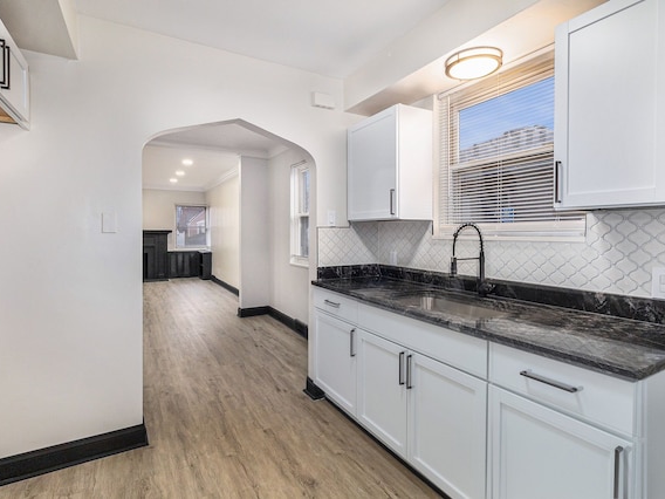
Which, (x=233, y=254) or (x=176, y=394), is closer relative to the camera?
(x=176, y=394)

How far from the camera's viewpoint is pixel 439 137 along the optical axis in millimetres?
2756

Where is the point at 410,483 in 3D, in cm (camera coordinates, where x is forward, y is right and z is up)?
(199, 42, -126)

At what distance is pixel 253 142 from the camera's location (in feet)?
17.0

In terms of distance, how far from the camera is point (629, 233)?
1727mm

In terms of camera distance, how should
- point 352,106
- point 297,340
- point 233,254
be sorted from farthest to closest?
point 233,254 → point 297,340 → point 352,106

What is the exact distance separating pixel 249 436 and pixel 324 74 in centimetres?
282

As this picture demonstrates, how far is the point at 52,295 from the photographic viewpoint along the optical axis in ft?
7.07

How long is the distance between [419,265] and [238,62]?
204 centimetres

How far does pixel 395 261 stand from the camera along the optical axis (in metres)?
3.16

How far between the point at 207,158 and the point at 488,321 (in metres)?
6.08

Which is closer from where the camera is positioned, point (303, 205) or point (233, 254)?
point (303, 205)

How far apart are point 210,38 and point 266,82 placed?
483mm

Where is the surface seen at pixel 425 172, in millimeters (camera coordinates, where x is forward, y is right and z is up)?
(2737, 688, 568)

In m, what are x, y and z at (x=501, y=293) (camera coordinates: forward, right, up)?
(2.28, 1.04, -0.27)

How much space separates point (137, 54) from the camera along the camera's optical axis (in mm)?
2353

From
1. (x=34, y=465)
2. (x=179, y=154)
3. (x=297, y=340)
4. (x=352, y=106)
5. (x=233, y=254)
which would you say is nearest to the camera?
(x=34, y=465)

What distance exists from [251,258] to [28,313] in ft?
12.4

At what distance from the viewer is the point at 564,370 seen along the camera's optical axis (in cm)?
128

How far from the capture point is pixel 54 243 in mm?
2154

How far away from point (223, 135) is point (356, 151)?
2.41 metres

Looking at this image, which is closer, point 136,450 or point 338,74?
point 136,450

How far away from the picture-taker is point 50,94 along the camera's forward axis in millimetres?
2123
